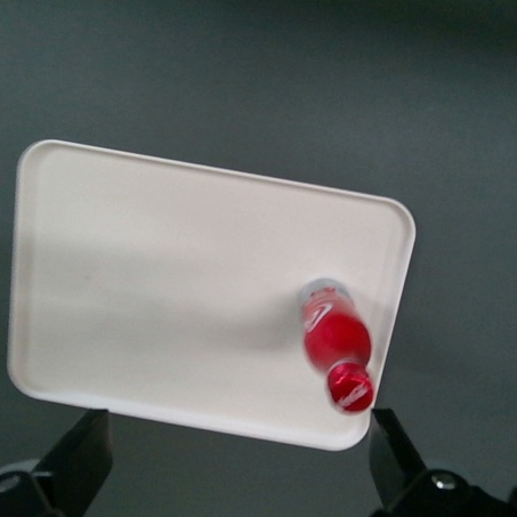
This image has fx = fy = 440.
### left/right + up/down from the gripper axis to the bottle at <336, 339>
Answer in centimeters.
6.1 cm to the right, 2.0 cm down

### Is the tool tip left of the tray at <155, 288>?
no

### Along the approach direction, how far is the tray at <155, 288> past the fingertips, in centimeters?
approximately 28.5 cm

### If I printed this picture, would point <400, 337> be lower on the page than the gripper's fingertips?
no

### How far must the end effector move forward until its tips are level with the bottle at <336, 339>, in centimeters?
approximately 16.0 cm

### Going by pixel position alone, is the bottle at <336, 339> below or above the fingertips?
above

